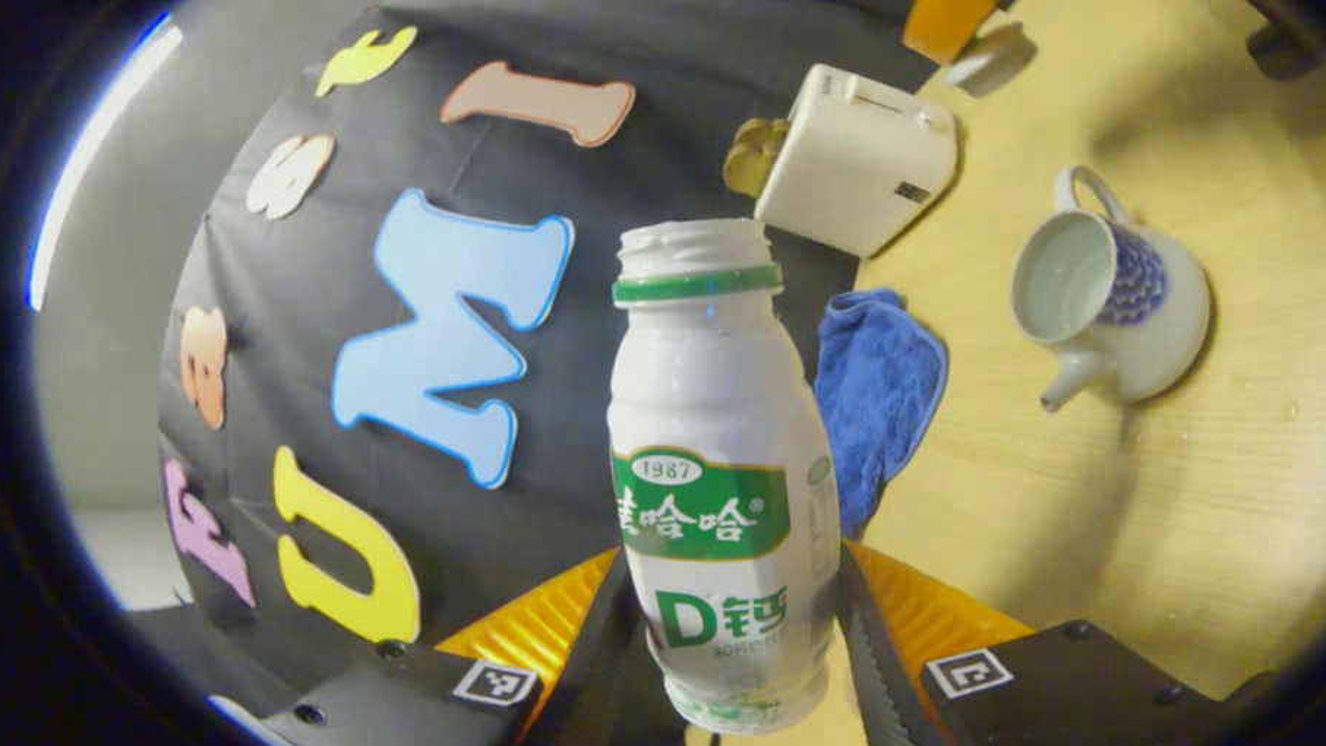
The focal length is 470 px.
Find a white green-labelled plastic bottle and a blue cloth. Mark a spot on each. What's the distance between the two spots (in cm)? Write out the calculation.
White green-labelled plastic bottle: at (714, 422), depth ~ 9.3 cm
Blue cloth: at (884, 356), depth ~ 40.5 cm
Difference in the image plane ~ 15.0 cm
Depth difference = 40.5 - 9.3 = 31.2 cm
Total distance = sqrt(difference in the image plane**2 + depth difference**2) = sqrt(15.0**2 + 31.2**2) = 34.6 cm
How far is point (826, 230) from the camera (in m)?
0.531
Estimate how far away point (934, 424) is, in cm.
32.2
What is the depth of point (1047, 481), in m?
0.194
